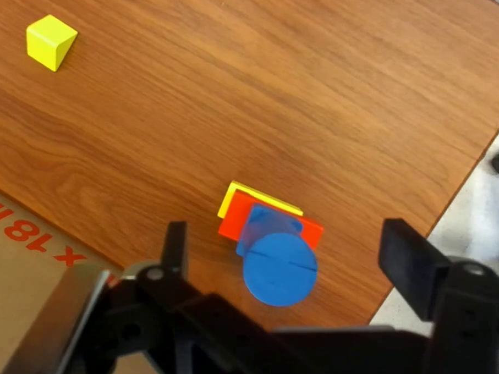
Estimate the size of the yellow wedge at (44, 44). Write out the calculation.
Physical span ≈ 3.9 cm
Opposite edges: (35, 59), (60, 20)
Span in the image = √((60 − 35)² + (59 − 20)²) = 46 px
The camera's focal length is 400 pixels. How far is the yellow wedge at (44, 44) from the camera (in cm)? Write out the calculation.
Depth = focal length × physical span / span in the image = 400 × 3.9 / 46 = 33.9 cm
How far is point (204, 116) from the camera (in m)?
0.337
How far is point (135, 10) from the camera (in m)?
0.337
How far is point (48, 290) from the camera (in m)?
0.319
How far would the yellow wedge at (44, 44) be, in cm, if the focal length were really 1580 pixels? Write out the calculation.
Depth = focal length × physical span / span in the image = 1580 × 3.9 / 46 = 134.0 cm
